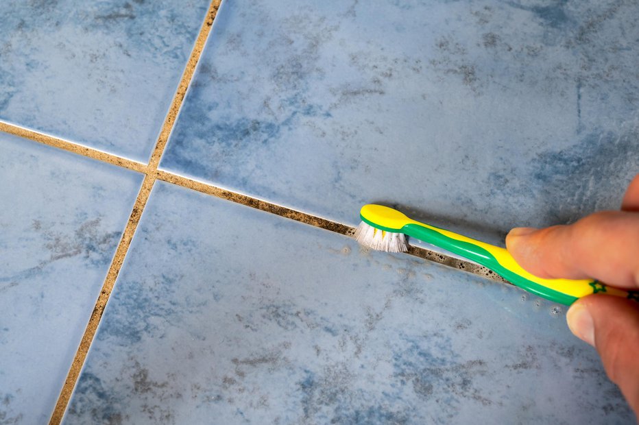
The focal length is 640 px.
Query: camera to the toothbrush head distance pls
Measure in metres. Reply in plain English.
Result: 0.240 m or so.
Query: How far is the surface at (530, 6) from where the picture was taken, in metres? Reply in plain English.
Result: 0.264 m from the camera.
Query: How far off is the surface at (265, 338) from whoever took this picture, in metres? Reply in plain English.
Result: 0.243 m or so.
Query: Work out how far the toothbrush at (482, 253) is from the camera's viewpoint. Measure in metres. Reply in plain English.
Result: 0.229 m.
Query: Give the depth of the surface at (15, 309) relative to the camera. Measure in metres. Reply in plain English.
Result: 0.246 m or so.
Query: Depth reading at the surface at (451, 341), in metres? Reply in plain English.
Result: Somewhere near 0.243 m.
